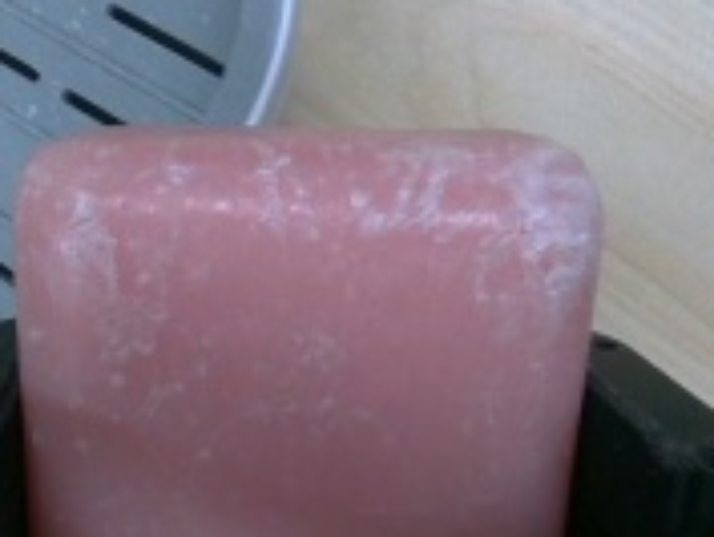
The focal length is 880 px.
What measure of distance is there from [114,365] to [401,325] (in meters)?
0.024

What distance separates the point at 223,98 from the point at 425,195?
7.3 centimetres

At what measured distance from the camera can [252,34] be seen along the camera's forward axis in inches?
5.36

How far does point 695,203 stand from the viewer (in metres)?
0.197

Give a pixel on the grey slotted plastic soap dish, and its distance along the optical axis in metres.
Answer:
(6, 86), 0.154 metres

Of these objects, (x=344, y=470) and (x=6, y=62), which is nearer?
(x=344, y=470)

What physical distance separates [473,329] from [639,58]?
13.6 cm

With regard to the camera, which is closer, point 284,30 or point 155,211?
point 155,211

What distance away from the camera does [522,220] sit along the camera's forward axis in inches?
2.91

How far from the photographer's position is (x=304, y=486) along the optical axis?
7.6 centimetres

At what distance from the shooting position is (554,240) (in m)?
0.075

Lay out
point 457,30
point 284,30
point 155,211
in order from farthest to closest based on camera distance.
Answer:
point 457,30
point 284,30
point 155,211

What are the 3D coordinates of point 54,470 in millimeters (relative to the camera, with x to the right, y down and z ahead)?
(-27, 18, 75)

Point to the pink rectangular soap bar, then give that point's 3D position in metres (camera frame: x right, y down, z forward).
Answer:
[304, 450], at (-0.005, 0.016, 0.075)

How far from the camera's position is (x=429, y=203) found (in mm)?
73

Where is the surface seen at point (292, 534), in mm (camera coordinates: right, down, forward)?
(-6, 24, 76)

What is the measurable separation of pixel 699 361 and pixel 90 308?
6.33 inches

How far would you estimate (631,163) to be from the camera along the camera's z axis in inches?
7.69

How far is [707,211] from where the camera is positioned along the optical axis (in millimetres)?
198
